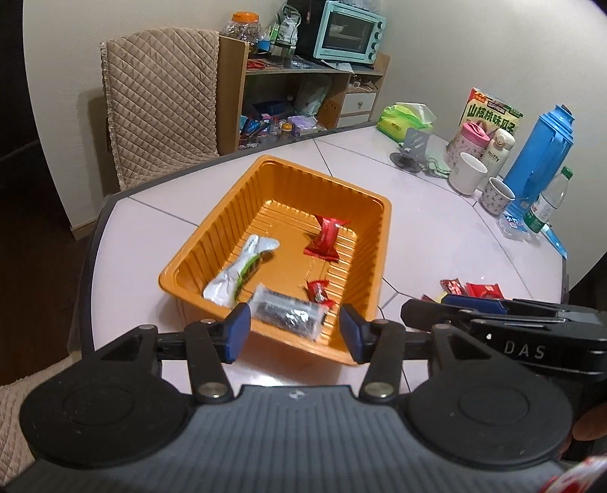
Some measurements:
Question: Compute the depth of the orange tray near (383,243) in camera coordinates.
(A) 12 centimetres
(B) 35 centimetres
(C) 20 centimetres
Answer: B

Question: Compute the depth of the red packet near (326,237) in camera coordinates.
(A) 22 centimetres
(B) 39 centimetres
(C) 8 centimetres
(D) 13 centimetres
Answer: B

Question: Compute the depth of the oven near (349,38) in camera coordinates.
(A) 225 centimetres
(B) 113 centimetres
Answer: B

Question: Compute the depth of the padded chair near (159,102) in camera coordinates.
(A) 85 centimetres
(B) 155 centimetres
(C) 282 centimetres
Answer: A

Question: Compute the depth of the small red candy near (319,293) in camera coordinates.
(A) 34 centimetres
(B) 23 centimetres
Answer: A

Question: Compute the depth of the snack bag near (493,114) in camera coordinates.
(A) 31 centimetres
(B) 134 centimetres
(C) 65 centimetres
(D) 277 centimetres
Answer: C

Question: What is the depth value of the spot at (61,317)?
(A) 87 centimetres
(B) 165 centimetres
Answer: A

